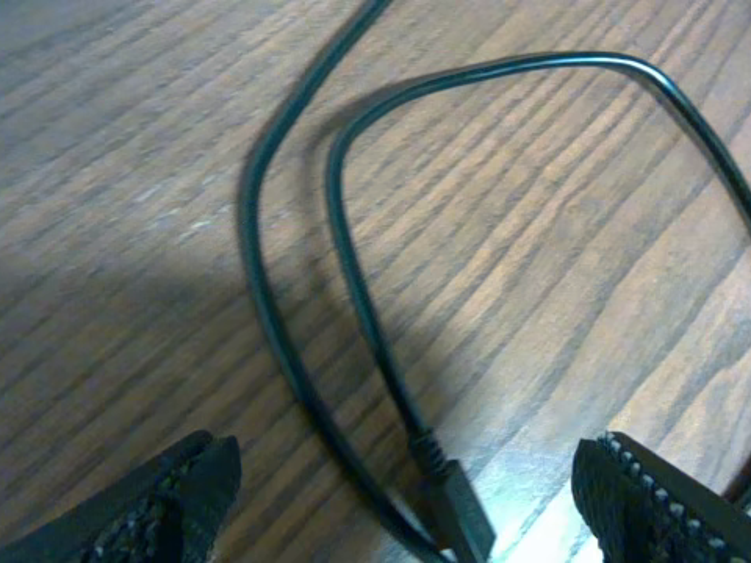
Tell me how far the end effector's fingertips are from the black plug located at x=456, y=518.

2.6 centimetres

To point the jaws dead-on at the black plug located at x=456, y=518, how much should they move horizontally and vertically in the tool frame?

right: 1.1 centimetres, down: 2.3 centimetres

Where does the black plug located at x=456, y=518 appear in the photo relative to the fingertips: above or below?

below

